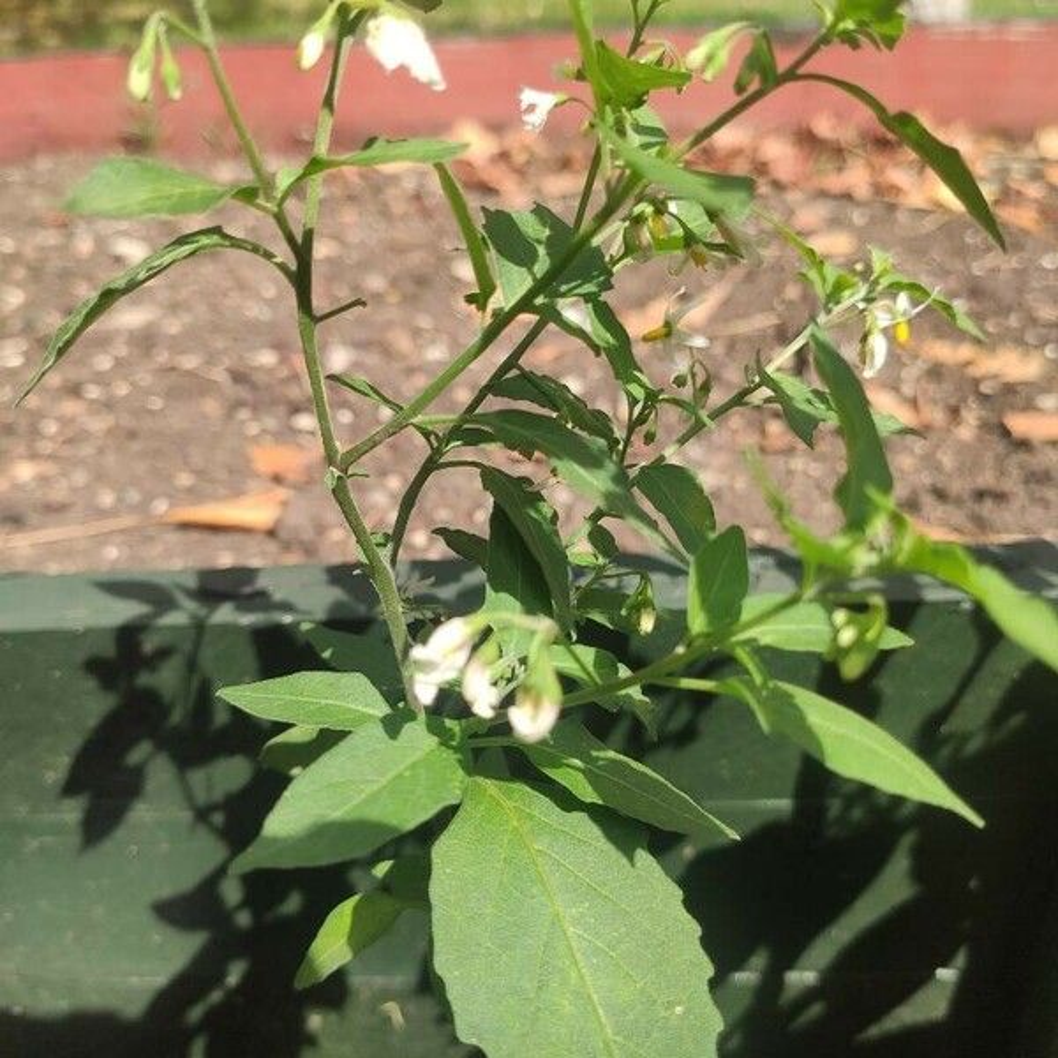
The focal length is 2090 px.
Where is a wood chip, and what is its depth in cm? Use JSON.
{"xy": [235, 514], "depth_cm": 88.4}
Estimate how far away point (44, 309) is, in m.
1.055
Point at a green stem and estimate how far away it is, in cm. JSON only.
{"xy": [491, 332], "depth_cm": 42.0}
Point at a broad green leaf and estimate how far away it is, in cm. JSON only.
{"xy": [133, 284], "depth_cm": 41.2}
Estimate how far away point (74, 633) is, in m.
0.577
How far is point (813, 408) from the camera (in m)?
0.463
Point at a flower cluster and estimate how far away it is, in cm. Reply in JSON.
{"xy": [482, 674], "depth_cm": 39.5}
